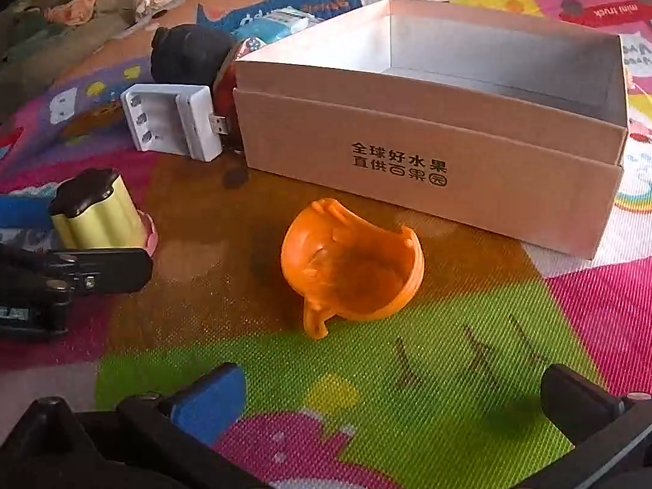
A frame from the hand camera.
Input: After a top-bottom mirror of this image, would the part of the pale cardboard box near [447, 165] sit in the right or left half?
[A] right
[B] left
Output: A
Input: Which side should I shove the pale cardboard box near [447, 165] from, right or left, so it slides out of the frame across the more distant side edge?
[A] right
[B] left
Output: A
